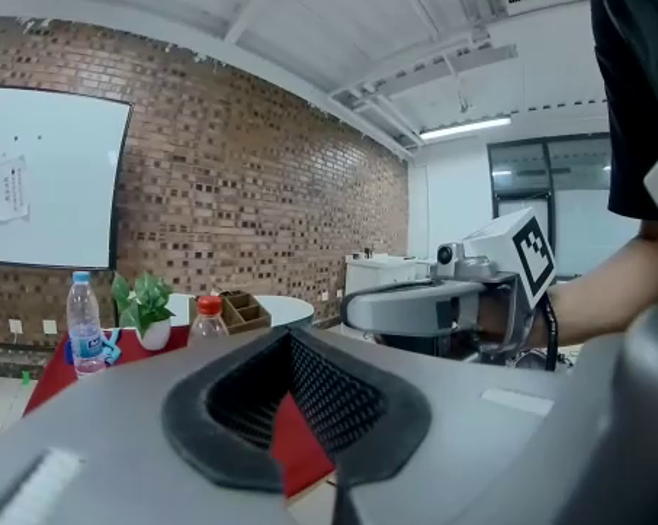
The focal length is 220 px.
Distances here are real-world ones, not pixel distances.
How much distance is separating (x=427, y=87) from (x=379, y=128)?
3.731ft

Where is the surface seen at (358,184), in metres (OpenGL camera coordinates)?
(0.392, 0.980, -2.701)

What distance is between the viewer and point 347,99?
238.1 centimetres

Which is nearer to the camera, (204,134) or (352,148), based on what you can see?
(204,134)

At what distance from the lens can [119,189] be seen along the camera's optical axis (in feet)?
3.014

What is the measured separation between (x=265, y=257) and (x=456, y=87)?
2.814 m

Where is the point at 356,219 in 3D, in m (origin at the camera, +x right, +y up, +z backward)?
(0.357, 0.534, -2.754)

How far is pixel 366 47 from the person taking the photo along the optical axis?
1554mm

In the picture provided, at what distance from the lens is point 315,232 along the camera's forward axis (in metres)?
2.251

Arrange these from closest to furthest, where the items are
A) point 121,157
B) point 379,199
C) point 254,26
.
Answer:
point 121,157 < point 254,26 < point 379,199

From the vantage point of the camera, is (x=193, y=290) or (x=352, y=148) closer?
(x=193, y=290)

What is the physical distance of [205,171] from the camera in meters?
1.323

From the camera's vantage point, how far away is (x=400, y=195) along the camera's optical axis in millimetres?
3650

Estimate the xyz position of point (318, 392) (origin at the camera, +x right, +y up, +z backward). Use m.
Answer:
(-0.003, -0.056, -0.090)

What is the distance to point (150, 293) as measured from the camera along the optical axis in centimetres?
44.5

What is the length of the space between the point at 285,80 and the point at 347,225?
1760mm

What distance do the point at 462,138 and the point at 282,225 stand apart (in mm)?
3537

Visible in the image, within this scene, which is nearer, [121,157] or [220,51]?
[121,157]

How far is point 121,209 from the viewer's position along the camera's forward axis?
95.2 cm

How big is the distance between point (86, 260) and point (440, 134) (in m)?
4.133

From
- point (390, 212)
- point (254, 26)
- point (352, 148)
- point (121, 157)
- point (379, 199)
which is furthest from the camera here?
point (390, 212)

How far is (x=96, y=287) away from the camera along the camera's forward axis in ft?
2.974

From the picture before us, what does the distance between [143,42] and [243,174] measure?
1344mm
